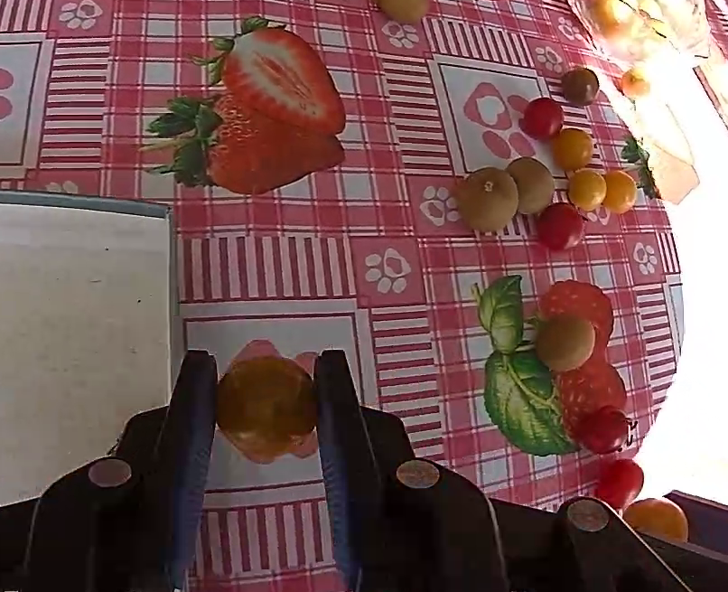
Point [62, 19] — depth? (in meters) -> 0.194 meters
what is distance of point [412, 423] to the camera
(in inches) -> 8.2 inches
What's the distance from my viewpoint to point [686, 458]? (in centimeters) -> 25.9 centimeters
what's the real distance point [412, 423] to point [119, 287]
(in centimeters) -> 11.8 centimeters
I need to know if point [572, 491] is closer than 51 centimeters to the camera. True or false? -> true
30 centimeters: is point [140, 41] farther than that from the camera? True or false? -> false
